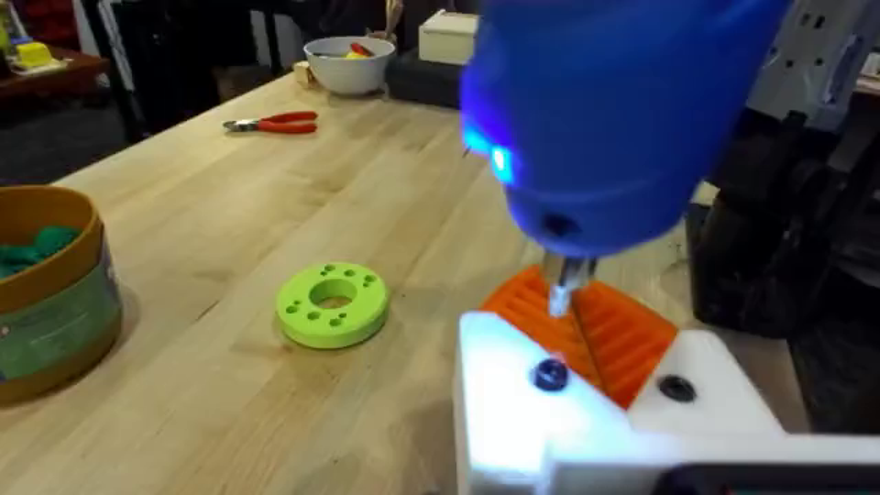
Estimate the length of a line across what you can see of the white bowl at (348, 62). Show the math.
True span ≈ 12.1 cm
Edge pixels: (310, 66), (385, 66)
Span in the image = 385 − 310 = 75 px
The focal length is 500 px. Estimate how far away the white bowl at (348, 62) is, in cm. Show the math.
Distance = focal length × true span ÷ span in the image = 500 × 12.1 ÷ 75 = 80.7 cm
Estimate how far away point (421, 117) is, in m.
0.79
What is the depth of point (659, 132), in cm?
6.8
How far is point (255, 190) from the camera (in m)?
0.58
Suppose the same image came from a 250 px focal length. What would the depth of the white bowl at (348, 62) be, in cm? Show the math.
Distance = focal length × true span ÷ span in the image = 250 × 12.1 ÷ 75 = 40.3 cm
